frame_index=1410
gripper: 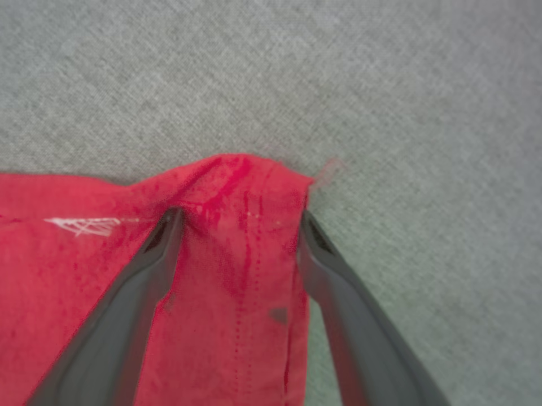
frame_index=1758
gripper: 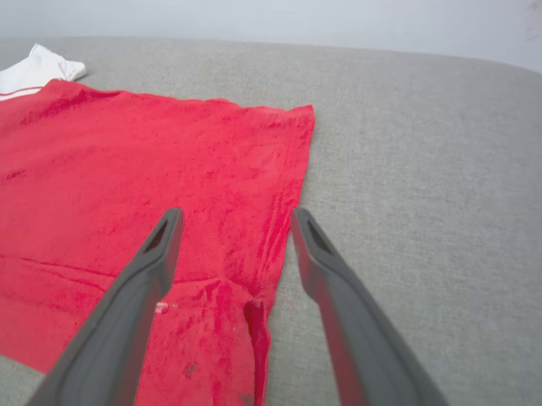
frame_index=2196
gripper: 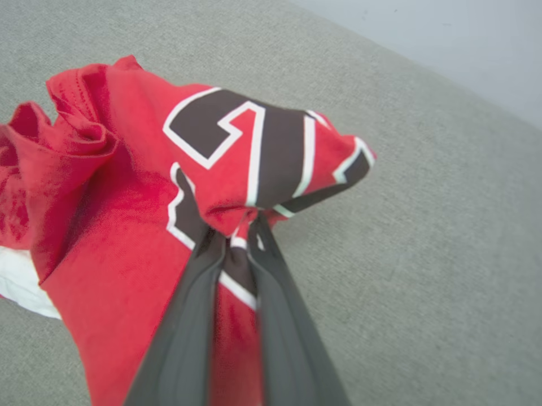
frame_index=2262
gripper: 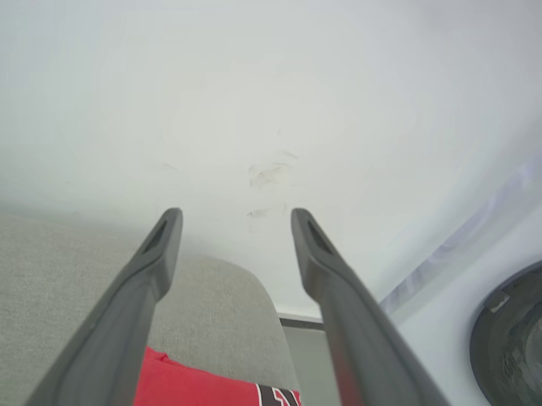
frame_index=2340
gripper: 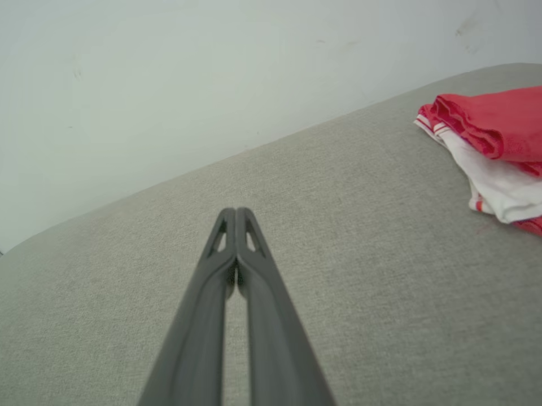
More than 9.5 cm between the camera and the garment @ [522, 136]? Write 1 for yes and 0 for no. 1
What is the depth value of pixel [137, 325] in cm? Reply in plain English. It's 23.5 cm away.
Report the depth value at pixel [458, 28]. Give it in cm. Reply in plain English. About 54.2 cm.
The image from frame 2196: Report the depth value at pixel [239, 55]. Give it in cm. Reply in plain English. The depth is 26.2 cm.
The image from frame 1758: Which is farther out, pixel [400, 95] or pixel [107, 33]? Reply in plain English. That would be pixel [107, 33].
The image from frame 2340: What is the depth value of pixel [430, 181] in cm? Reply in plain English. It's about 26.0 cm away.
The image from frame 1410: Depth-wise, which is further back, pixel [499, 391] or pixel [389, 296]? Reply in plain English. Pixel [499, 391] is farther.
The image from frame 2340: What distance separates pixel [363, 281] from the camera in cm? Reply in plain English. Somewhere near 20.5 cm.
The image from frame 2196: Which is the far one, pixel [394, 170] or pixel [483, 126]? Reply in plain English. That would be pixel [483, 126].
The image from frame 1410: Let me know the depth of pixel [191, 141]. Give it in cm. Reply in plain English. It's roughly 8.6 cm from the lens.
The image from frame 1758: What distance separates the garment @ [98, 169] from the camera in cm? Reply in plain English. Somewhere near 22.1 cm.
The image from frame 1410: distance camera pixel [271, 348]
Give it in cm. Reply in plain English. That's 10.0 cm.
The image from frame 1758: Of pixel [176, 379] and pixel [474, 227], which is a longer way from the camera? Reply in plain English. Pixel [474, 227] is more distant.
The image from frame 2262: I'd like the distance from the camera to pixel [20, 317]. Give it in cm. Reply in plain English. 23.0 cm from the camera.
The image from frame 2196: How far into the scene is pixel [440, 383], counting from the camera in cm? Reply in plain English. 18.1 cm.
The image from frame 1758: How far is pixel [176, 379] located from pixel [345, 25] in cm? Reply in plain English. Approximately 55.9 cm.
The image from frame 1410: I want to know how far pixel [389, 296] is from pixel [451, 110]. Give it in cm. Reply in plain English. Roughly 7.2 cm.
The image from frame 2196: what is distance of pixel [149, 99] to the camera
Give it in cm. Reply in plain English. I'd say 10.7 cm.
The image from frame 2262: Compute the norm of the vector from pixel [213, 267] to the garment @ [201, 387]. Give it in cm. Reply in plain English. Around 20.6 cm, point to point.
